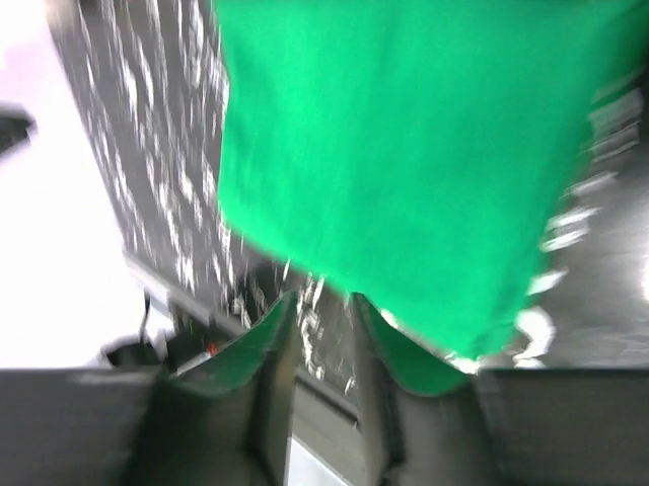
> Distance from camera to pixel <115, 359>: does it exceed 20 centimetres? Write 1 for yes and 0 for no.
1
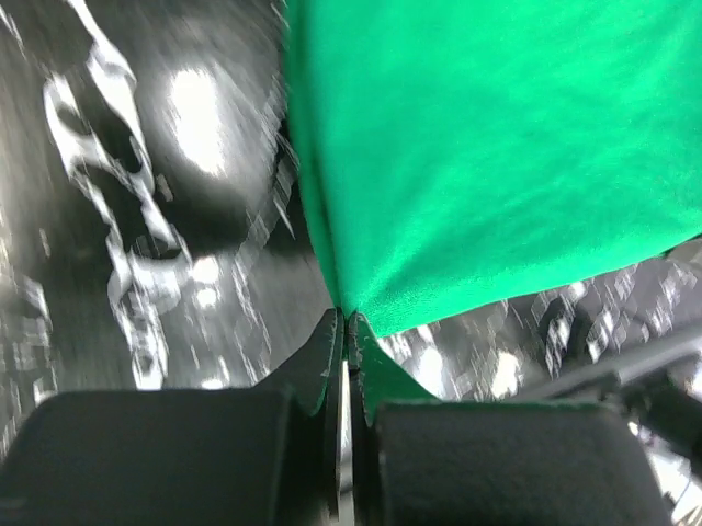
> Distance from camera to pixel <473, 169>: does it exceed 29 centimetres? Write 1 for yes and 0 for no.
0
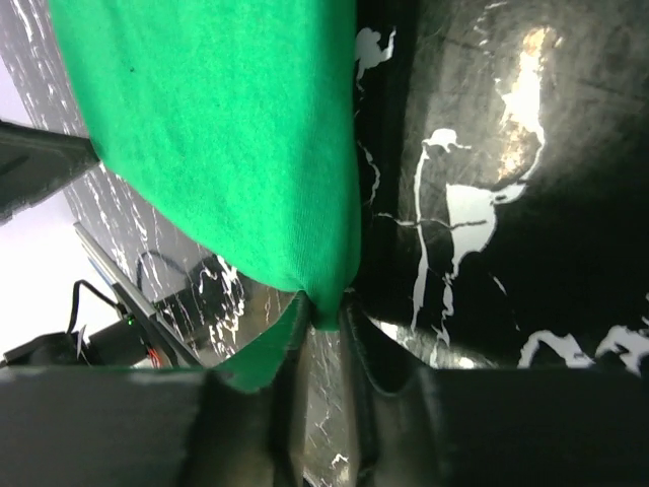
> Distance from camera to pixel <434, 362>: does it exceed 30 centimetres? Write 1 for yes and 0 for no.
0
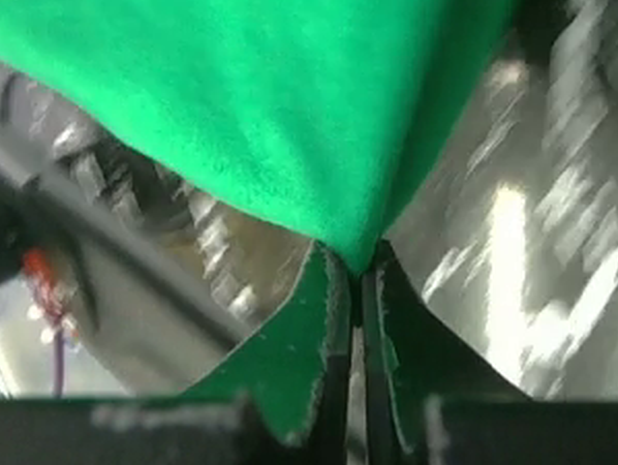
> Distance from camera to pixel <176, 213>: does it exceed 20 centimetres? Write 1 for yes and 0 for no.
1
